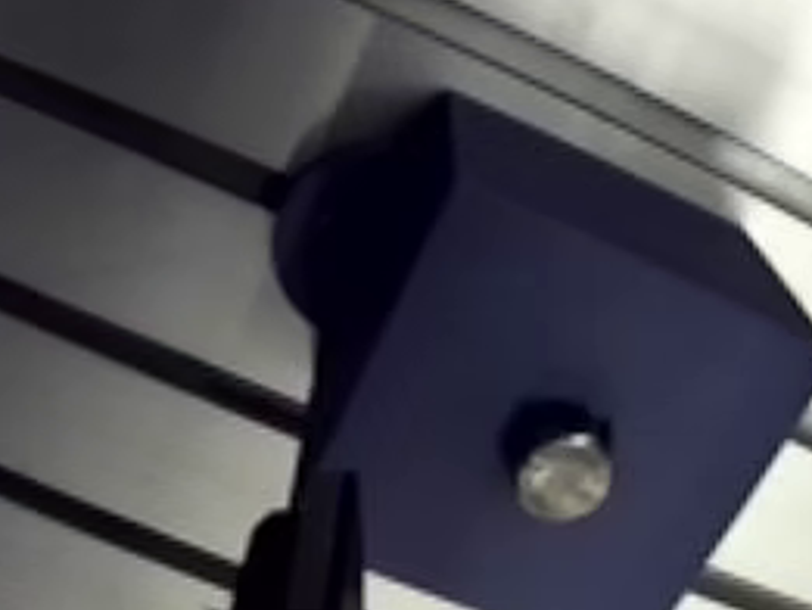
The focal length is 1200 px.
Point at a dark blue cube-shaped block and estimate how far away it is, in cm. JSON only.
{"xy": [518, 284], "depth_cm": 19.5}
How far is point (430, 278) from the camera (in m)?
0.193
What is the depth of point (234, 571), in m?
0.309
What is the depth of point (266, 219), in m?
0.263
